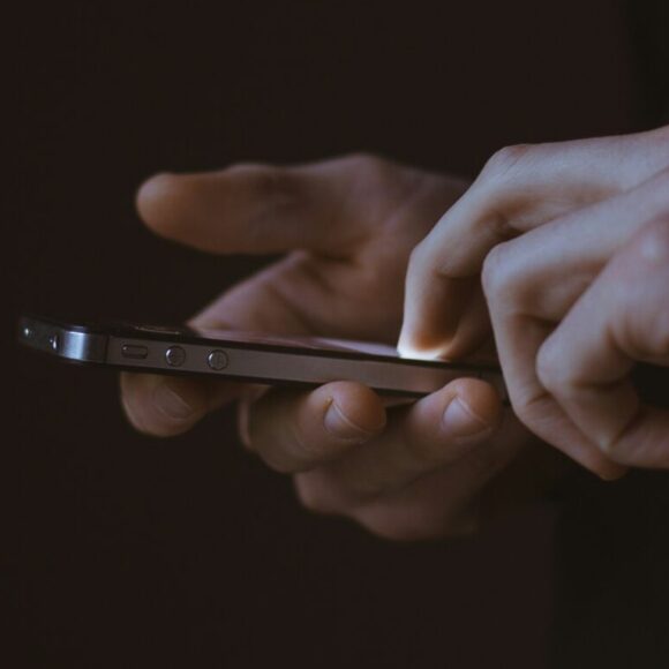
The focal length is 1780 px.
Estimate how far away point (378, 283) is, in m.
0.55
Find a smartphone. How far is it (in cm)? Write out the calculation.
Position in the image: (247, 356)
Edge pixels: (17, 333), (503, 378)
Span in the image = √((503 - 17)² + (378 - 333)²) = 488 px
Physical span ≈ 11.2 cm
Distance = focal length × physical span / span in the image = 1780 × 11.2 / 488 = 40.9 cm
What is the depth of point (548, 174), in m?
0.36
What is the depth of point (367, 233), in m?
0.55
